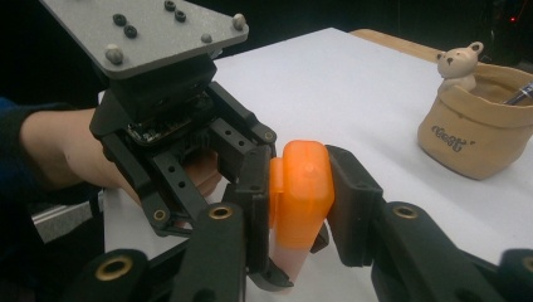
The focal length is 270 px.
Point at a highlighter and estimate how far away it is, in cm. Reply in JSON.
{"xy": [302, 195], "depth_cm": 8.4}
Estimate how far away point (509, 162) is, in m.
0.24
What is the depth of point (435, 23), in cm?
136.2
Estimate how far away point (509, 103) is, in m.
0.23
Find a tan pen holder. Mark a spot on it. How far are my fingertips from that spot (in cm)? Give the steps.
Where the fingertips would meet: at (288, 166), depth ~ 11.2 cm
Tan pen holder: at (474, 130), depth ~ 22.1 cm
Ahead = object depth - fingertip depth = 22.1 - 11.2 = 10.9 cm
Right of the fingertips ~ 16.1 cm
Down from the fingertips ~ -2.3 cm
Distance = sqrt(ahead**2 + right**2 + down**2) = sqrt(10.9**2 + 16.1**2 + (-2.3)**2) = 19.6 cm
